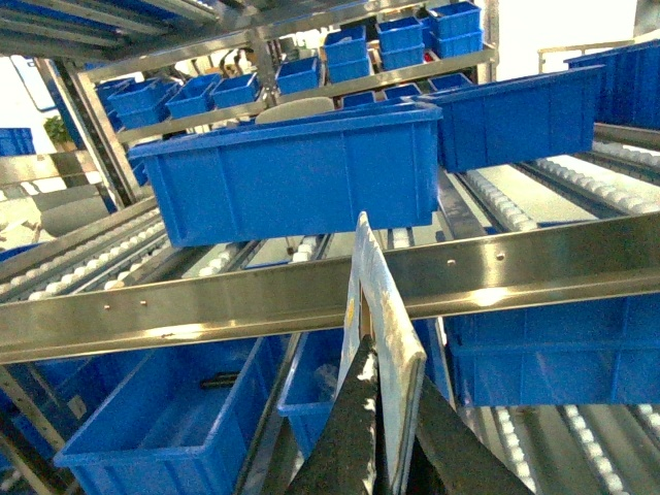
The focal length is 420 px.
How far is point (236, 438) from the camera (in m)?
0.97
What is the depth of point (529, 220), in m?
0.55
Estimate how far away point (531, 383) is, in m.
0.90
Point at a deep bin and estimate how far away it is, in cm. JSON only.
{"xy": [221, 193], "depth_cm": 65.9}
